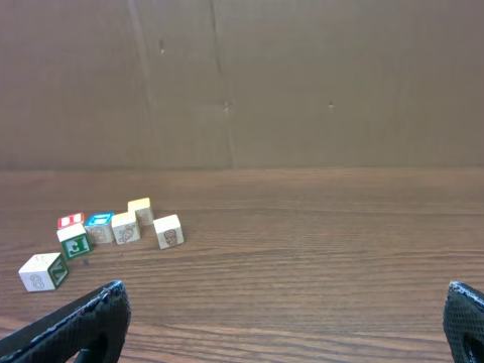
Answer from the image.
With an aperture of 60 mm, is the gripper too narrow for the pale block seen at [124, 221]? Answer yes or no.
No.
What 3D move in camera directions (left/right, up/down, forward/back) takes the white cube seen at [167, 225] to the position of the pale block seen at [124, 221]? Give it in millimeters.
Left: 62 mm, then up: 4 mm, then forward: 12 mm.
